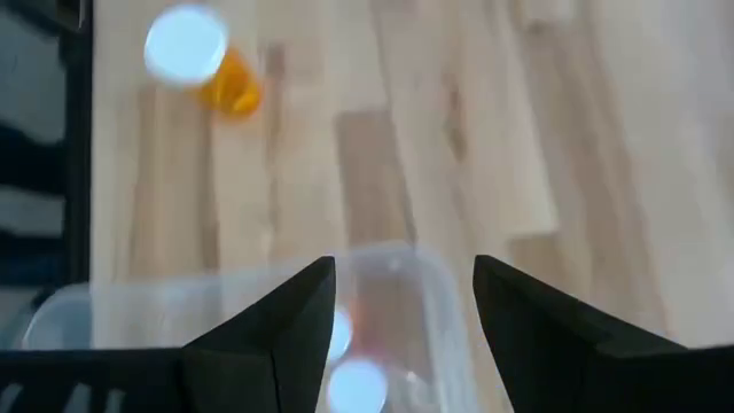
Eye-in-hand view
The spot at pixel (106, 326) from the orange bottle @ (203, 60), distance in cm? Round it.
19

how far away is the orange bottle @ (203, 60) from the camera in this shot
Answer in cm. Round it.
20

Could you estimate how far the spot at pixel (614, 213) is from the camera in cm? Round it.
23

Please tell me the depth of the spot at pixel (387, 263) as seen from the camera. Answer in cm. Round it.
24

Quick one: depth of the spot at pixel (576, 247) in cm? Round it.
23

At what distance from the camera does the spot at pixel (106, 326) appear in cm? Round it.
25

Along the viewing direction, how far away is the spot at pixel (252, 202) in cm? Round it.
25

